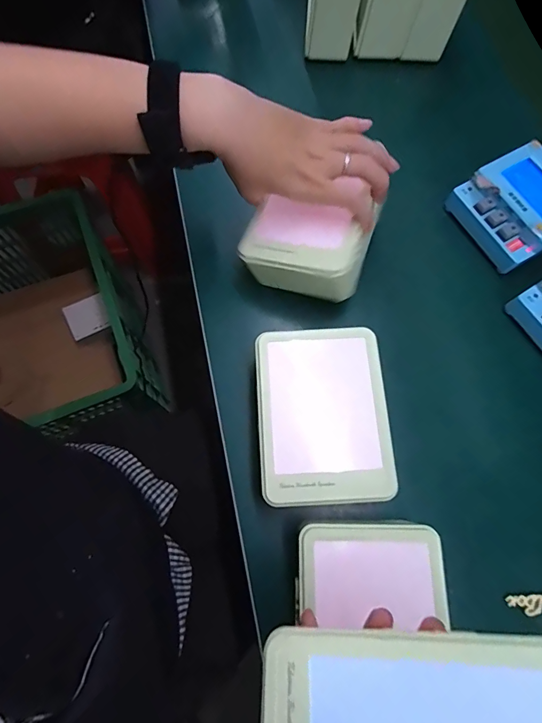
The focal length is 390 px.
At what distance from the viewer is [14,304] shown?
39.17 inches

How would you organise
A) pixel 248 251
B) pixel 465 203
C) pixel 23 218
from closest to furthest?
1. pixel 248 251
2. pixel 465 203
3. pixel 23 218

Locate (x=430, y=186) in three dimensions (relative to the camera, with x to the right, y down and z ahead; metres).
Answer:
(0.182, -0.202, 0.445)

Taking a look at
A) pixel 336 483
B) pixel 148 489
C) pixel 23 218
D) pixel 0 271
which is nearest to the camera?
pixel 336 483

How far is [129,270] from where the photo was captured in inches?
43.42

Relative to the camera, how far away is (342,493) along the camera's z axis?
30.2 cm

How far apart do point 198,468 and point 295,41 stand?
0.65 meters

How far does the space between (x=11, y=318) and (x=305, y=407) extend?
0.89 metres

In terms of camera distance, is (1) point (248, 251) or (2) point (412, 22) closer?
(1) point (248, 251)

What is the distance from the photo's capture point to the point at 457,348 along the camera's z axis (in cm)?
41.1

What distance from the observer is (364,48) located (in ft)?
1.54

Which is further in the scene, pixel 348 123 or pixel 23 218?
pixel 23 218

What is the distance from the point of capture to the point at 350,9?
16.87 inches

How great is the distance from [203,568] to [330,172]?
445mm

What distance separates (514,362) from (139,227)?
93.9cm

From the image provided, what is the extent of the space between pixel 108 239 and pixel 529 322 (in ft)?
3.21

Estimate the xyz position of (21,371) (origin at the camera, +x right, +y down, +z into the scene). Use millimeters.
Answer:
(-595, 23, 919)

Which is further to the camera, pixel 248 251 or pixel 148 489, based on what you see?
pixel 148 489

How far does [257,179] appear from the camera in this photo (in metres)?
0.31

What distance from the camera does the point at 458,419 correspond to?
0.39m

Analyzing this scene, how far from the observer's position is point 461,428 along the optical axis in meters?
0.39

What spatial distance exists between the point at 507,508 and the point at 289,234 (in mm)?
313

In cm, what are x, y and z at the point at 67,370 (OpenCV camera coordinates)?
(-49.6, 2.1, 94.0)
